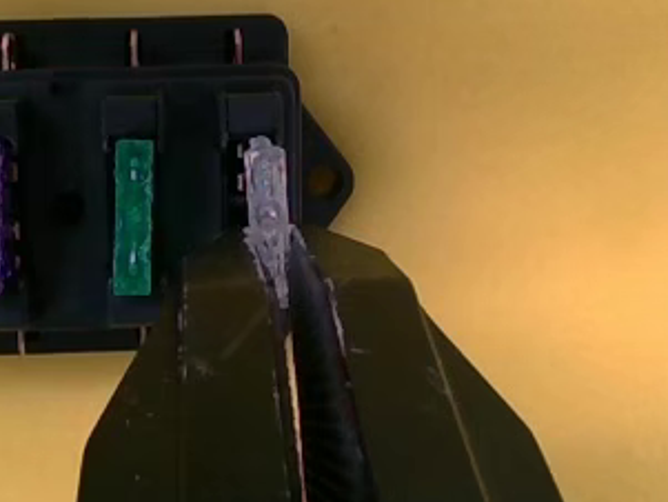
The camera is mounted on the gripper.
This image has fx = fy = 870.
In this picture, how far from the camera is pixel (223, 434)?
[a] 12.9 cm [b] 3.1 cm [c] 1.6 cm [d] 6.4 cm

[d] 6.4 cm

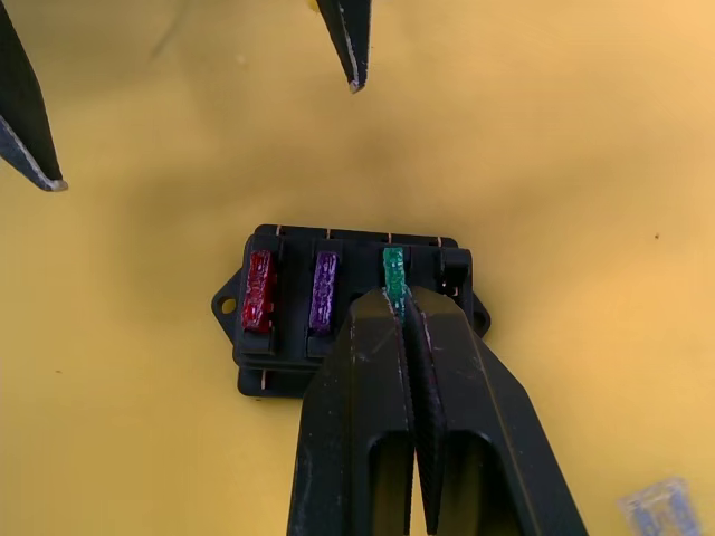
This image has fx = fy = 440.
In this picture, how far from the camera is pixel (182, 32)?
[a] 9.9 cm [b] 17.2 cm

[b] 17.2 cm

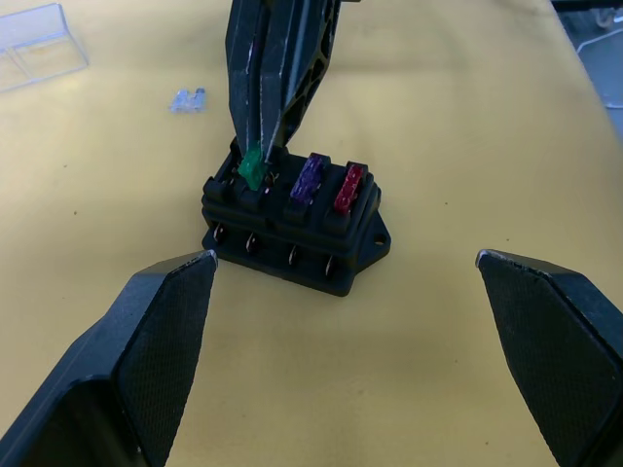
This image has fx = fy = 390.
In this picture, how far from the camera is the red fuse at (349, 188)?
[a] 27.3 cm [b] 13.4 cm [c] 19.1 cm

[b] 13.4 cm

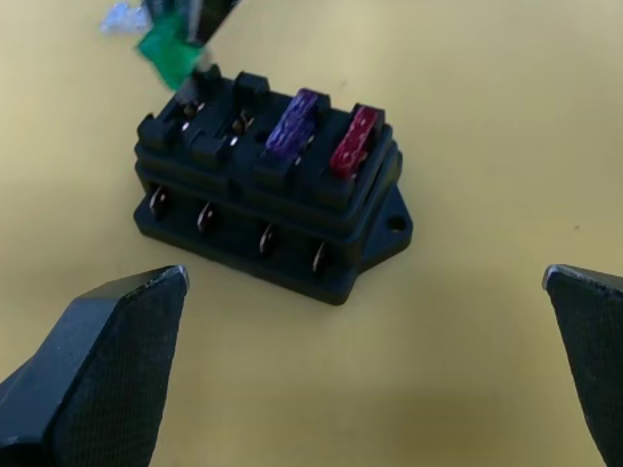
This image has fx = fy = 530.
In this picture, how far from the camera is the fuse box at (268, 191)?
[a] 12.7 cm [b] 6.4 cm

[a] 12.7 cm

